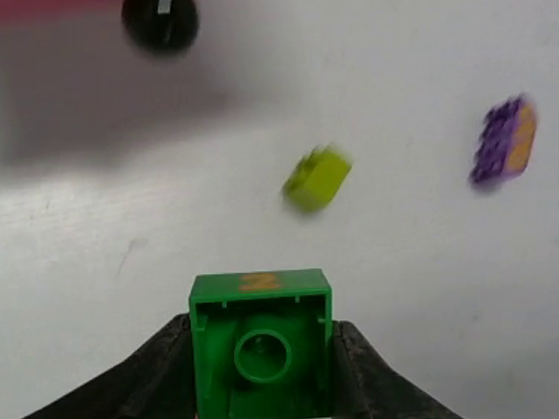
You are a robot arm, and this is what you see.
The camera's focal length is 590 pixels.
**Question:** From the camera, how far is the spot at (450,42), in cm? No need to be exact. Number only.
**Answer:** 45

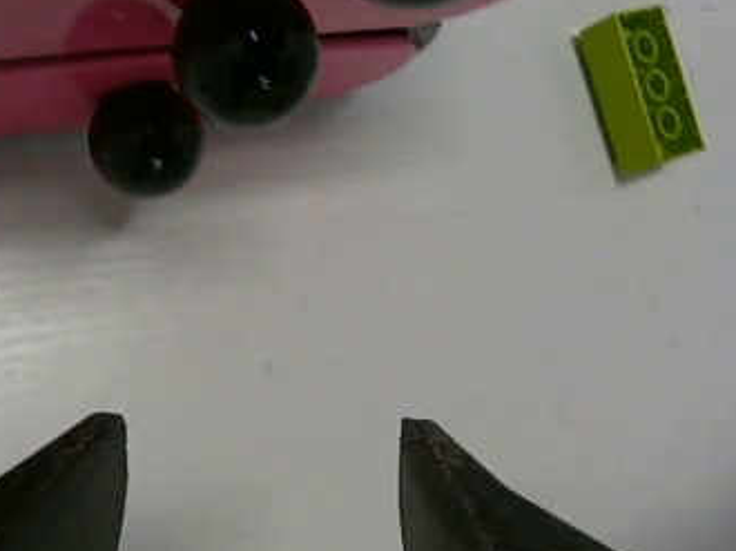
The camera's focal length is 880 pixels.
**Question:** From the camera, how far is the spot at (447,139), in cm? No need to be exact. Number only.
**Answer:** 34

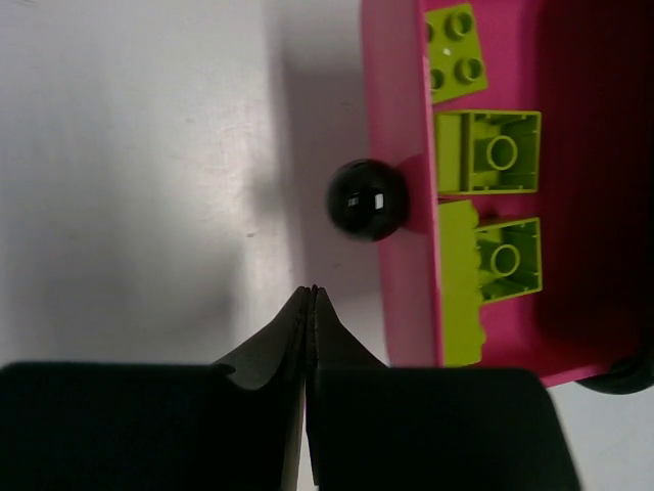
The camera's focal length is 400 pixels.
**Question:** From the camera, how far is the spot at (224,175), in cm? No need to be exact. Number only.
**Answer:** 20

